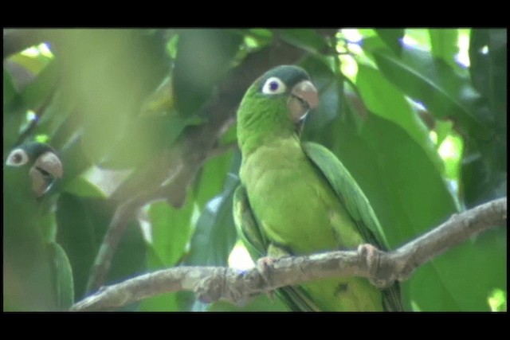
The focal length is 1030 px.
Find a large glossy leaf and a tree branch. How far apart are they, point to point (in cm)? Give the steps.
Large glossy leaf: at (416, 215), depth ≈ 85.0 cm
Tree branch: at (300, 267), depth ≈ 79.6 cm
Difference across the image ≈ 10.5 cm
Depth difference = 85.0 − 79.6 = 5.4 cm
Distance = √(difference across the image² + depth difference²) = √(10.5² + 5.4²) = 11.8 cm
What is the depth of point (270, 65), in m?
0.87
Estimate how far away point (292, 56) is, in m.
0.88
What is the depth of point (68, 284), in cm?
82.9
